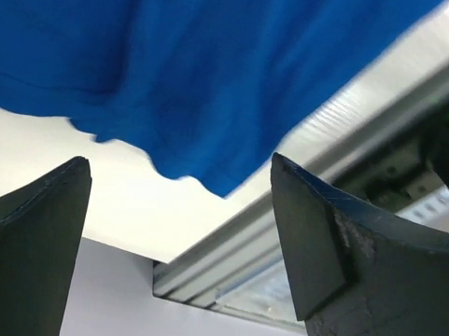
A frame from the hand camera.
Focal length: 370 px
forward distance from fingertips along the gripper's pointing direction to the blue cloth near (187, 24) (centimeters): 7.2
the blue cloth near (187, 24) lateral offset from the jaws (centimeters; count right as positive): +0.4
